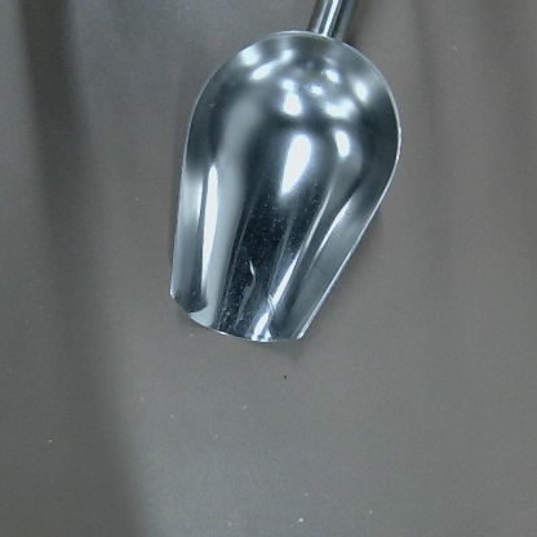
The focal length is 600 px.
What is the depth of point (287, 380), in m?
0.32
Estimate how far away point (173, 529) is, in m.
0.33
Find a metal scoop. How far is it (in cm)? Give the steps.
Position in the image: (284, 192)
Opposite edges: (184, 148), (387, 187)
Span in pixels = √((387 − 184)² + (187 − 148)²) = 207 px
True span ≈ 10.0 cm
Distance = focal length × true span ÷ span in pixels = 600 × 10.0 ÷ 207 = 29.0 cm
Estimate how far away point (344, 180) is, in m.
0.29
